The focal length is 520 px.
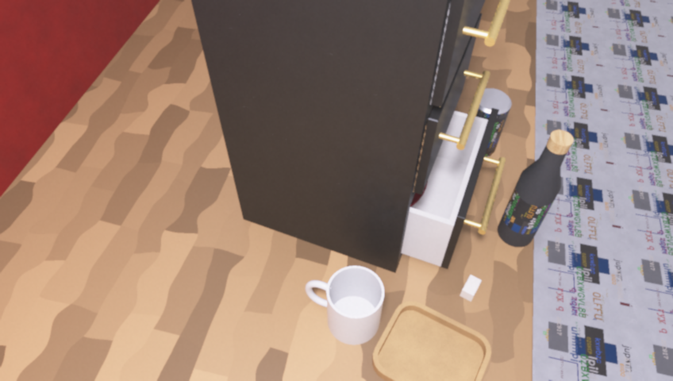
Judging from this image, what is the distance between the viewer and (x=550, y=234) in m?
1.901

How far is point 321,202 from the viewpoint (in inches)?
30.19

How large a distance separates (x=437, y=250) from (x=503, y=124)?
0.288 meters

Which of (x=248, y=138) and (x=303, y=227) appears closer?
(x=248, y=138)

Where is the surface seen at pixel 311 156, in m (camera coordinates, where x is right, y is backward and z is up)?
(-0.033, -0.695, 0.045)

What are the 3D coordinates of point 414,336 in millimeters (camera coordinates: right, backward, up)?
(115, -767, -216)

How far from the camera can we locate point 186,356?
2.463 ft

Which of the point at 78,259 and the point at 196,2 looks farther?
the point at 78,259

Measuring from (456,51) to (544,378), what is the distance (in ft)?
4.424

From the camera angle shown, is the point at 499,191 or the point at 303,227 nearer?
the point at 303,227

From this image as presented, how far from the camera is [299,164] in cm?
71.9

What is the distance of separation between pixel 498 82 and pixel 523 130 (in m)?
0.148

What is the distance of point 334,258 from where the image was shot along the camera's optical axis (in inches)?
33.57

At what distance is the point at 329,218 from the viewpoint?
2.597 feet

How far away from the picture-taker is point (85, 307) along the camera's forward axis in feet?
2.616

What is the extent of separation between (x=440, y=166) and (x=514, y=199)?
17.9 cm

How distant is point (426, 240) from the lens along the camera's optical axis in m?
0.787

